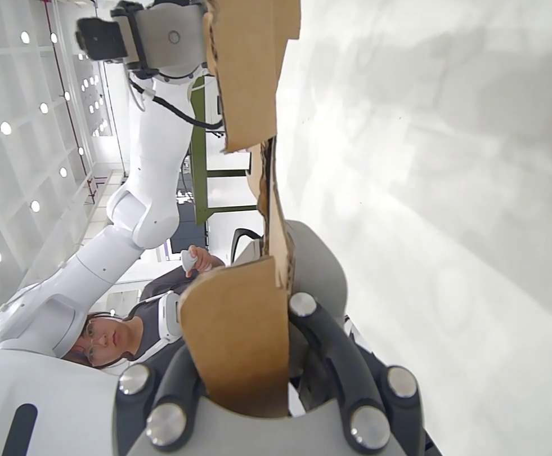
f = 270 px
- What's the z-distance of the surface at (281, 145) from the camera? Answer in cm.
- About 60.5 cm.
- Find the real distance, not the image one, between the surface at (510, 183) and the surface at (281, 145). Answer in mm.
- About 477 mm.
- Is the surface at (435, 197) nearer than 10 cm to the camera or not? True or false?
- False.
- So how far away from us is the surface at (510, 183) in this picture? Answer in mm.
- About 184 mm.
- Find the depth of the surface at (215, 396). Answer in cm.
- About 7.2 cm.
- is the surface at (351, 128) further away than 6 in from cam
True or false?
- True.
